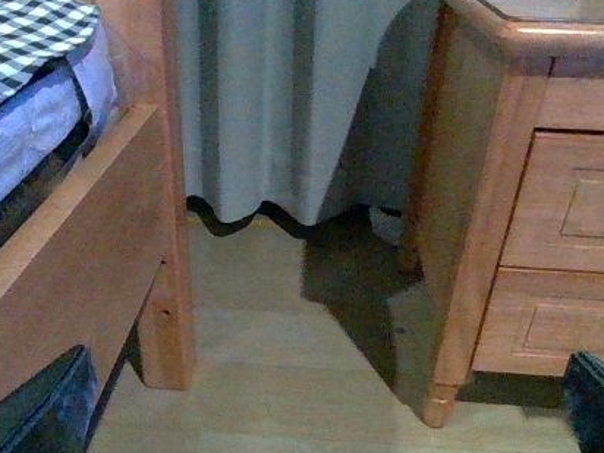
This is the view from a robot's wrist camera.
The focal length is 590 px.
the nightstand seen at [496, 138] depth value ... 511 mm
depth to the point at [192, 433] ... 686 mm
the point at [167, 122] vs the point at [376, 230] nearer ... the point at [167, 122]
the point at [277, 384] depth ... 763 mm
